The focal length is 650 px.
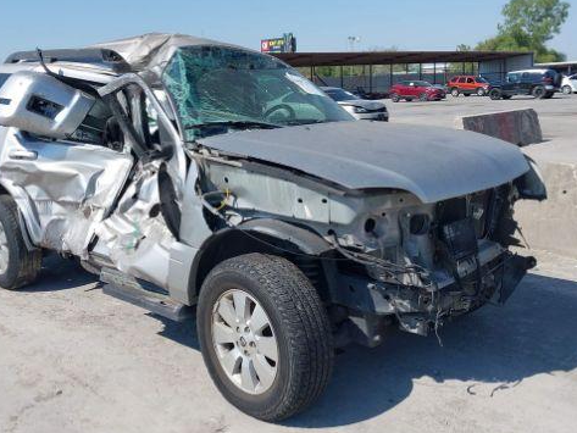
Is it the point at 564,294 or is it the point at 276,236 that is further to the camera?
the point at 564,294

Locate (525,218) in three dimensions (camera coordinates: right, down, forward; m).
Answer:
(2.43, 0.02, 6.81)

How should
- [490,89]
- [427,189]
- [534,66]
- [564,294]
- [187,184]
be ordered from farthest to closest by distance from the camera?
[534,66]
[490,89]
[564,294]
[187,184]
[427,189]

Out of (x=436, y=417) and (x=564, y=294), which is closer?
(x=436, y=417)

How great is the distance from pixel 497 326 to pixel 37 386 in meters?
3.18

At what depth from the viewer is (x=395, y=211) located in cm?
348

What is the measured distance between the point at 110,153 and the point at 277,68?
4.86 feet

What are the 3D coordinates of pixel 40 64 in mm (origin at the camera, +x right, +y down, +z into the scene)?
(-2153, -1325, 5513)

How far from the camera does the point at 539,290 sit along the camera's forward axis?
5.55 m

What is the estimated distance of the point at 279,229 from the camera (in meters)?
3.48

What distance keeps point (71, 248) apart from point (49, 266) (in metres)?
1.69

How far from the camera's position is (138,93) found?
455 centimetres

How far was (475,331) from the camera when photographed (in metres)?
4.74

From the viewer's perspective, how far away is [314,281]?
375 cm

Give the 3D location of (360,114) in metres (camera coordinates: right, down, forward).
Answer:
(2.36, -3.37, 21.35)

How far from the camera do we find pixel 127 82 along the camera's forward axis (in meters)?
4.44

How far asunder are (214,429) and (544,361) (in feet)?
7.14

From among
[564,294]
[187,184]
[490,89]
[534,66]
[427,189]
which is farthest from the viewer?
[534,66]

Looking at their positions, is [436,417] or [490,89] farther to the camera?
[490,89]

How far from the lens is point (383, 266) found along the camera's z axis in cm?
340

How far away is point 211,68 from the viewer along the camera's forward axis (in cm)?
469

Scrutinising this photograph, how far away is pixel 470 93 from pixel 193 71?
51.0m

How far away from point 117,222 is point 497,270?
261cm
